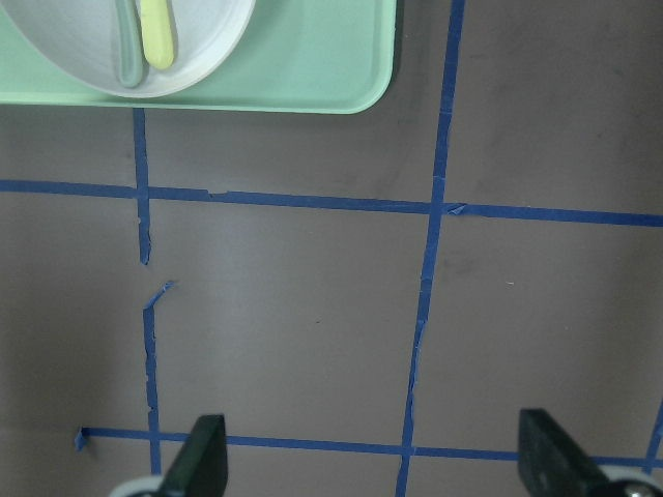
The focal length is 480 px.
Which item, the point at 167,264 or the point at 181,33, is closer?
the point at 181,33

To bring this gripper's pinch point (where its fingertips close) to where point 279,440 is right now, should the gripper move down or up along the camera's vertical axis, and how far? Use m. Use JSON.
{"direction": "down", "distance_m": 0.126}

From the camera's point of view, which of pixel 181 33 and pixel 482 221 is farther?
pixel 482 221

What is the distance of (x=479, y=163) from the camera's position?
0.387 meters

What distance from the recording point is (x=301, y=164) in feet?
1.278

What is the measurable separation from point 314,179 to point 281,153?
3.4cm

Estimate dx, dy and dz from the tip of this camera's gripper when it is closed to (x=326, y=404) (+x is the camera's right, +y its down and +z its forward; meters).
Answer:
(-0.018, 0.087, 0.292)

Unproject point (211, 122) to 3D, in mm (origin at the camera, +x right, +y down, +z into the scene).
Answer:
(-96, -101, 382)

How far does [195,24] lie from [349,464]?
1.357ft

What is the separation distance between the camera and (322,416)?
0.456m

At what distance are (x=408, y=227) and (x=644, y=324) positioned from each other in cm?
23.1

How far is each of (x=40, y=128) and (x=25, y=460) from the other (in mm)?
329

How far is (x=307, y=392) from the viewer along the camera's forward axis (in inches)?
17.69

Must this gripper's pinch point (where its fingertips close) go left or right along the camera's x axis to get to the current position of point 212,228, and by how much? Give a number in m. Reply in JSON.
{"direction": "left", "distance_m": 0.113}

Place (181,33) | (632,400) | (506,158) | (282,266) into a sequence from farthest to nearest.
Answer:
(632,400)
(282,266)
(506,158)
(181,33)

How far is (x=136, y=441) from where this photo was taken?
0.468 m

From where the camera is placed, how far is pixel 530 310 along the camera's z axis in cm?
42.3

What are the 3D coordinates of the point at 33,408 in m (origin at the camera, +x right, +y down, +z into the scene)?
(-0.287, 0.152, 0.459)

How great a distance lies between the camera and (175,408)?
457mm

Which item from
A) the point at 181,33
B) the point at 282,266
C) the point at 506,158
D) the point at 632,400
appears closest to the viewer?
the point at 181,33

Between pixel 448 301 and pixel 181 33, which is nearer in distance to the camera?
pixel 181 33

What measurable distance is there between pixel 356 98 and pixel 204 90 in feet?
0.388

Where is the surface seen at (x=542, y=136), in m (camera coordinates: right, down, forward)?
(0.166, -0.091, 0.381)

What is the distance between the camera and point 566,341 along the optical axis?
43.0 cm

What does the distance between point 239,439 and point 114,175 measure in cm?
27.0

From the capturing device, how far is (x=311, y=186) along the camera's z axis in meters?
0.395

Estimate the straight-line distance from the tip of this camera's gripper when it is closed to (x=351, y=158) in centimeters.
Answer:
26.3
